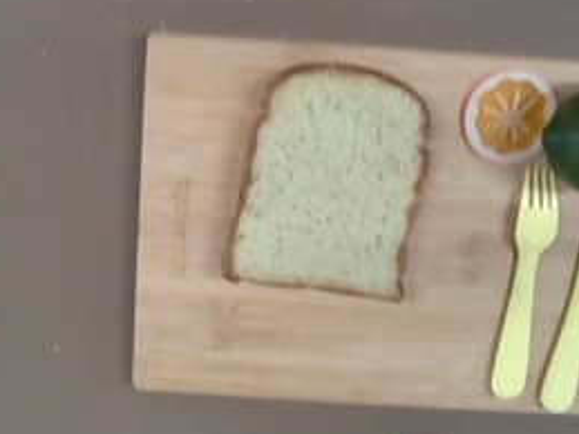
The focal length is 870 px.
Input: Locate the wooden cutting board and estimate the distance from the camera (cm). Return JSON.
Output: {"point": [204, 323], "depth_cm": 57.6}
